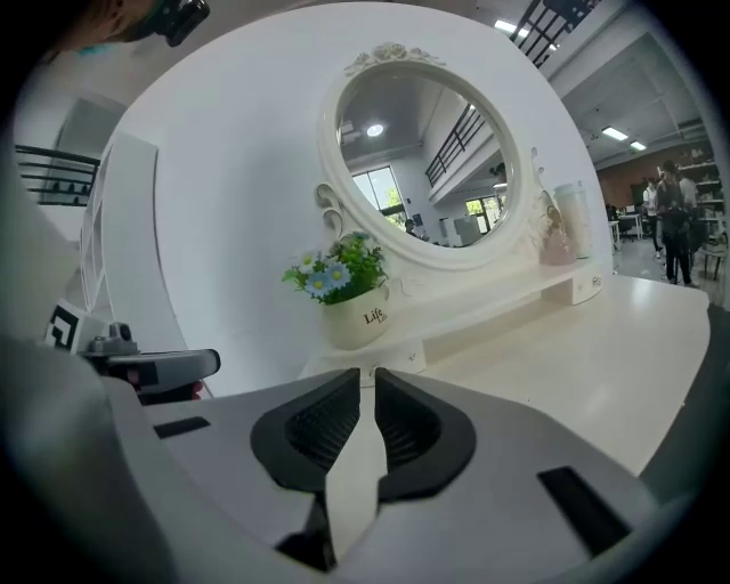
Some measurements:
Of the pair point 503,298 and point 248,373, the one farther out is point 248,373.
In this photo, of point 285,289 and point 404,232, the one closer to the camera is point 404,232.
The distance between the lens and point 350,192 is 13 inches.
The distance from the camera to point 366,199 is 13 inches.
